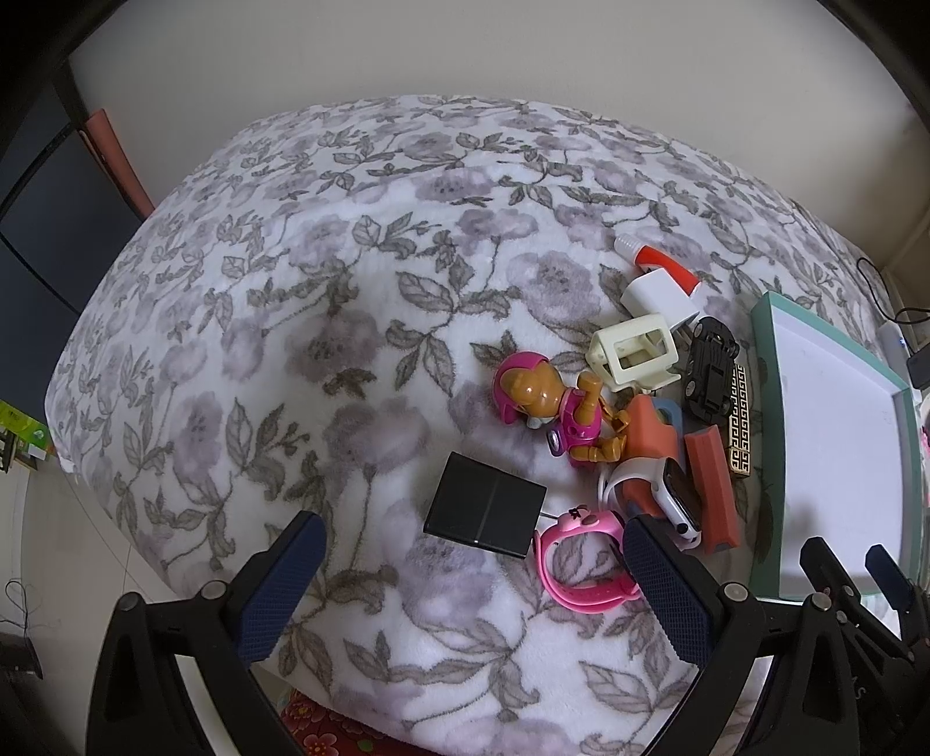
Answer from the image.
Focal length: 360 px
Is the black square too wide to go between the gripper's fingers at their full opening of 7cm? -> Nope.
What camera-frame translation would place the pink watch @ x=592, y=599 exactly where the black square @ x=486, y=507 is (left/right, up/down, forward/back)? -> 5.5cm left, 5.2cm up, 0.5cm forward.
